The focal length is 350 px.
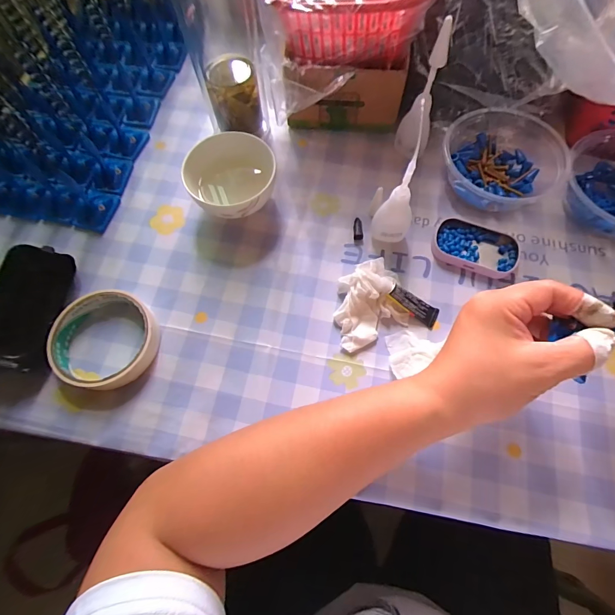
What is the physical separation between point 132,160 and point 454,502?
17.99 inches

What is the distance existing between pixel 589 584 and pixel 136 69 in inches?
54.15

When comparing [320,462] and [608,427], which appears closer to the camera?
[320,462]

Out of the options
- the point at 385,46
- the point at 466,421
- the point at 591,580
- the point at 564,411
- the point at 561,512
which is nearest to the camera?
the point at 466,421

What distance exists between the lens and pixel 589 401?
0.290m

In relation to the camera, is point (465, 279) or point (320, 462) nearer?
point (320, 462)

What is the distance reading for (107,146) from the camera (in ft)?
1.245

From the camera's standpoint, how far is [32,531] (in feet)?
2.339

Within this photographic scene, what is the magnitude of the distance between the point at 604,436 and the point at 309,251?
295mm

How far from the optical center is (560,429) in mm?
282

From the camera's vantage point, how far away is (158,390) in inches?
11.72

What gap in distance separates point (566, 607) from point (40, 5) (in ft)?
4.777

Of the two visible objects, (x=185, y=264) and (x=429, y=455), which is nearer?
(x=429, y=455)

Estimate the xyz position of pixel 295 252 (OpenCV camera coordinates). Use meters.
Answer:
(-0.012, -0.055, 0.345)

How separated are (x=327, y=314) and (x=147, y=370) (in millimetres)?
167

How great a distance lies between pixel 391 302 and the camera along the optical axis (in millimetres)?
315

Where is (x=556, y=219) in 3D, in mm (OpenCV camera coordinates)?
(255, -90, 353)

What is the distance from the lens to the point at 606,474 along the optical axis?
270 millimetres

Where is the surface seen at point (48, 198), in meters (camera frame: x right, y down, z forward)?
(-0.267, -0.113, 0.356)

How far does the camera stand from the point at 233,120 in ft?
1.203

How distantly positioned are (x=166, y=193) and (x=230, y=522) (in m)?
0.322

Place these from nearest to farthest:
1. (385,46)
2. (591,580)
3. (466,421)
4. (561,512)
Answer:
(466,421), (561,512), (385,46), (591,580)

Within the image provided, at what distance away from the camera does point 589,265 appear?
335 mm
